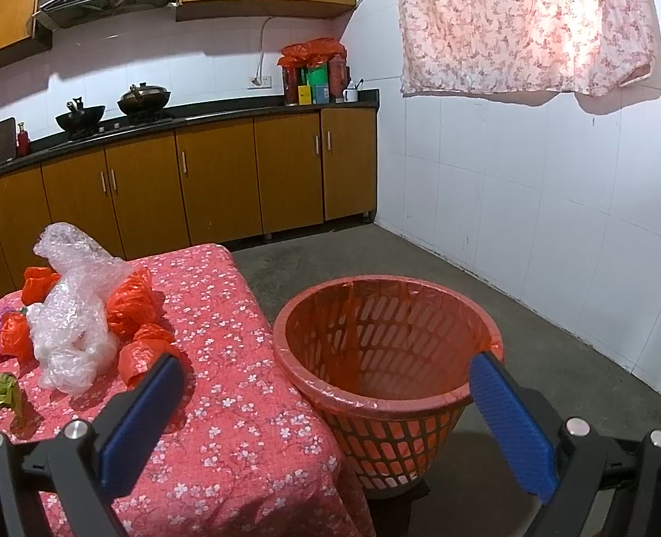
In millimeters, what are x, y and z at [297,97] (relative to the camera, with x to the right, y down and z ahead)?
(-214, -1122, 2053)

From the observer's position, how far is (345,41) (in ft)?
6.523

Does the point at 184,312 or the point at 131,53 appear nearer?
the point at 184,312

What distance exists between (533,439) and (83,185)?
1.887 metres

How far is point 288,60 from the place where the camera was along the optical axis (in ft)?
6.359

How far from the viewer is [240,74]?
1973 millimetres

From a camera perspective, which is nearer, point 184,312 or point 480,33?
point 184,312

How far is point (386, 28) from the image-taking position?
1.594 meters

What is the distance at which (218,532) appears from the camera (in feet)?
0.656

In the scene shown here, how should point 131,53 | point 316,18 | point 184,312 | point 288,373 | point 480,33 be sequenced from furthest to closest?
point 316,18
point 131,53
point 480,33
point 184,312
point 288,373

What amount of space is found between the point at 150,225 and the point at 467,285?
1.600 m

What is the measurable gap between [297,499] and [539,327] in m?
1.245

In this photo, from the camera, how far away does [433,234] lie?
1.743 m

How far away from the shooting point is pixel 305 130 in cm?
178.2

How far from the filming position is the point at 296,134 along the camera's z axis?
5.812 ft

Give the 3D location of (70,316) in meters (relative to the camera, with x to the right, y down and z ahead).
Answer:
(-0.291, 0.055, 0.301)

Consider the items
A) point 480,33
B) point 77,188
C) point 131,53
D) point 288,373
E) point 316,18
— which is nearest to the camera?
point 288,373

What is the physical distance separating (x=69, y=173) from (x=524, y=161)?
206.3cm

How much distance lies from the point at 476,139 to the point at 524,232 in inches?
17.68

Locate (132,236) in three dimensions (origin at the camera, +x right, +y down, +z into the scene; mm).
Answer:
(-1042, -165, 1586)

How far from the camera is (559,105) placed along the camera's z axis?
2.965 ft

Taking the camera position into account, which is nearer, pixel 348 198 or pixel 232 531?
pixel 232 531

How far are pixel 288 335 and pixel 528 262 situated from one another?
3.879 feet
